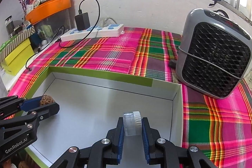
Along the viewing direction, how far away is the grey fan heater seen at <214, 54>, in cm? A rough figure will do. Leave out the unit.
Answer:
10
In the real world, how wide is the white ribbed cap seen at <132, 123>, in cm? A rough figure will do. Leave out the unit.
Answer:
2
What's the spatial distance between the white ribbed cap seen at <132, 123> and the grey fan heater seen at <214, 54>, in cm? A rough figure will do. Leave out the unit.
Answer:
13
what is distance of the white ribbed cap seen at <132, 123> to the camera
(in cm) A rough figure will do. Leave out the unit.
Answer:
10
